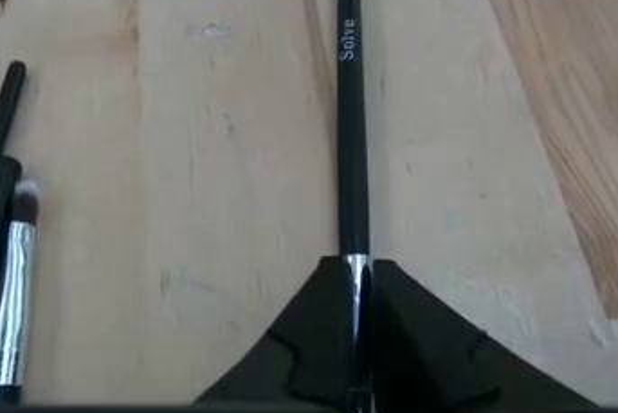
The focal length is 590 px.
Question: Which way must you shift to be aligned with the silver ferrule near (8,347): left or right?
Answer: Left

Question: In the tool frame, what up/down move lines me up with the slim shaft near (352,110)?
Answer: 3.1 cm up

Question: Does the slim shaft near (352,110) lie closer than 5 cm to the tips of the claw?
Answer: Yes

